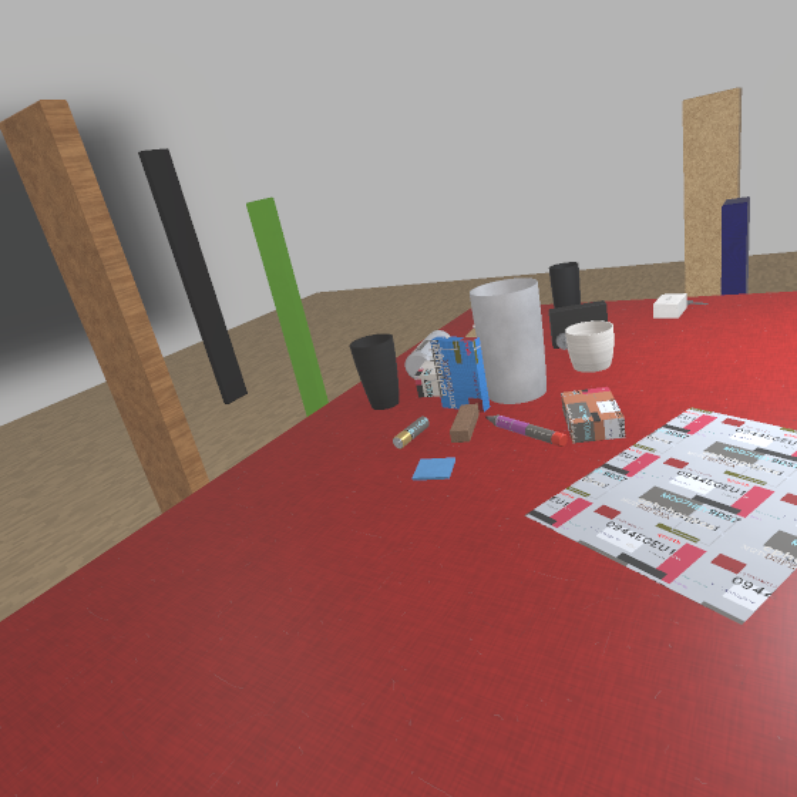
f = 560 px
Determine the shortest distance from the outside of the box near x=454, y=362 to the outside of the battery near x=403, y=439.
2.6 inches
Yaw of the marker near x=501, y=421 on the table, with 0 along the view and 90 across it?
32°
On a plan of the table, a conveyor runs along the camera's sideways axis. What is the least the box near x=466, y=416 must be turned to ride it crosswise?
21°
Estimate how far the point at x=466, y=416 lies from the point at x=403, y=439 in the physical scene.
3.7 inches
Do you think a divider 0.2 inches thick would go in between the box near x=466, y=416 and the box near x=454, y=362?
yep
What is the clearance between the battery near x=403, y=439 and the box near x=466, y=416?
1.6 inches
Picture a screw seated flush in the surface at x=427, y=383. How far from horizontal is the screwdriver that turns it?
0°
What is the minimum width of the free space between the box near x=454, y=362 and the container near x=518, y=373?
0.5 inches
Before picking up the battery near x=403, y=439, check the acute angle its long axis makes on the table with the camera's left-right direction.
54°
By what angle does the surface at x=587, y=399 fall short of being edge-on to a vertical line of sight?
90°
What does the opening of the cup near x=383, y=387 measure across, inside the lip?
2.5 inches
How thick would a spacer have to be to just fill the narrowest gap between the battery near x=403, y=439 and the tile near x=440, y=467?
1.9 inches
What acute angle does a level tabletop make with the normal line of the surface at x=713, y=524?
90°
